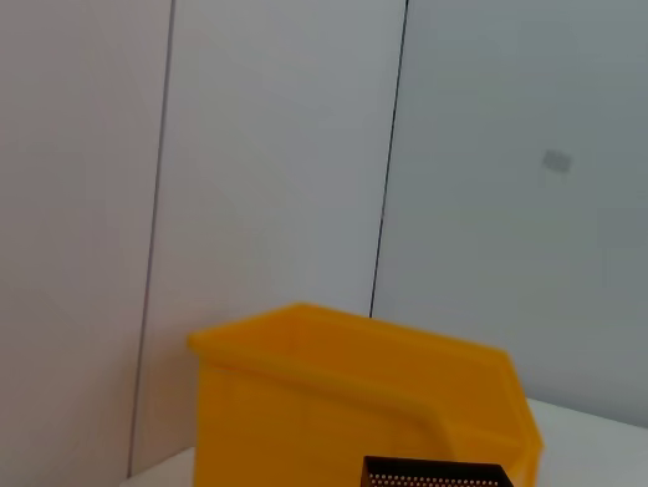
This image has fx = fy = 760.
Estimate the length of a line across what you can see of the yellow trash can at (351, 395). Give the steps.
Physical size: about 23.1 cm
Edge pixels: (197, 395), (524, 395)
Size in the image = 524 - 197 = 327 px
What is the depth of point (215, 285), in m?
0.61
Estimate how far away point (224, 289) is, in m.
0.63
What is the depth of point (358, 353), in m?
0.59
